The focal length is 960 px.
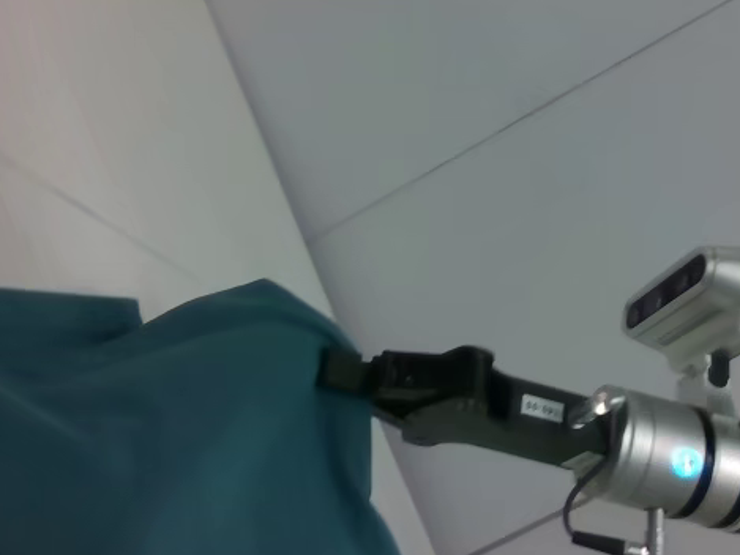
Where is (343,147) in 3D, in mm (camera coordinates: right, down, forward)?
(-31, -152, 1118)

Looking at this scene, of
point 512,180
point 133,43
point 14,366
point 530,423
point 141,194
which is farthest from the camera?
point 512,180

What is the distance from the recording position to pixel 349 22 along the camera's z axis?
3.804ft

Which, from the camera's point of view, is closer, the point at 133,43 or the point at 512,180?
the point at 133,43

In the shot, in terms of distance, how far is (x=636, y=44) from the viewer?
3.371ft

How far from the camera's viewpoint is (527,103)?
3.455 feet

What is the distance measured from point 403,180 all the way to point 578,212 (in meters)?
0.200

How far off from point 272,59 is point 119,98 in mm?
477

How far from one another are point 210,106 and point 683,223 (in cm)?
49.3

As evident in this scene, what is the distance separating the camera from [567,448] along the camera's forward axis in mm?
470

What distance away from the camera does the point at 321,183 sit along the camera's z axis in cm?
111.5

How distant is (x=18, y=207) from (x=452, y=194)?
2.051 ft

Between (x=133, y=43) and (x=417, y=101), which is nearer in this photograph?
(x=133, y=43)

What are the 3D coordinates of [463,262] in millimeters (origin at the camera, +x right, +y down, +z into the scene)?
(100, -16, 1029)

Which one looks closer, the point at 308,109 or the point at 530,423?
the point at 530,423

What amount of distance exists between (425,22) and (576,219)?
0.308m

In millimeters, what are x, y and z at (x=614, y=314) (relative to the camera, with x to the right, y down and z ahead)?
(242, 37, 956)

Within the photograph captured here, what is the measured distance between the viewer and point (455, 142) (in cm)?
107.1

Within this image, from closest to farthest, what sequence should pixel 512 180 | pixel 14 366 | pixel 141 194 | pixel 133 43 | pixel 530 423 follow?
pixel 14 366
pixel 530 423
pixel 141 194
pixel 133 43
pixel 512 180

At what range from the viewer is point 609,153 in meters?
1.006

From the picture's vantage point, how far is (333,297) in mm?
1068

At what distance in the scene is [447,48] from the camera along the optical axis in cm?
110.5

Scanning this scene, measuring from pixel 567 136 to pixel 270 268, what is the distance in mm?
362
